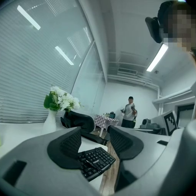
Q1. The point at (139, 64) — depth? Round it.
A1. ~167 cm

Q2. Estimate how far the point at (68, 71) lies from the point at (128, 52) in the physical scene. Round it.
A2. ~188 cm

Q3. When you look at this photo, can you tell me which of the two, the point at (82, 95) or the point at (68, 71), is positioned farther away from the camera that took it?
A3. the point at (82, 95)

Q4. how far between the point at (139, 86) and the point at (139, 64)
Round it.
A4. ~96 cm

